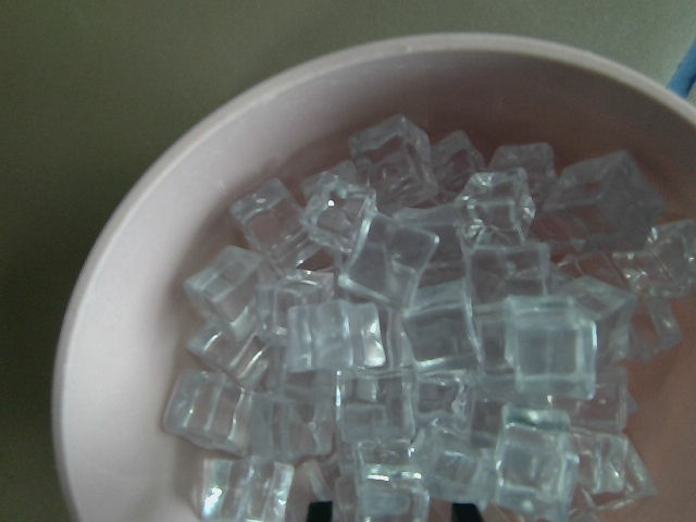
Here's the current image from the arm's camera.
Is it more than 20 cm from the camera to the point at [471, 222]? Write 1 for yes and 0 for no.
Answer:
0
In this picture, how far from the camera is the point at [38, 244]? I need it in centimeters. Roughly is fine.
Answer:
~21 cm.
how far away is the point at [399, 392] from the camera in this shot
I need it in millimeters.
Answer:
~170 mm.
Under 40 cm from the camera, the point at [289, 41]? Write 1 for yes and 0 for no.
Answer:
1
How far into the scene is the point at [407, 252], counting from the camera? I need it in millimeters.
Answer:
~148 mm.
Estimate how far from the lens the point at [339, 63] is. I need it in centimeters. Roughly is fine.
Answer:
~11 cm.
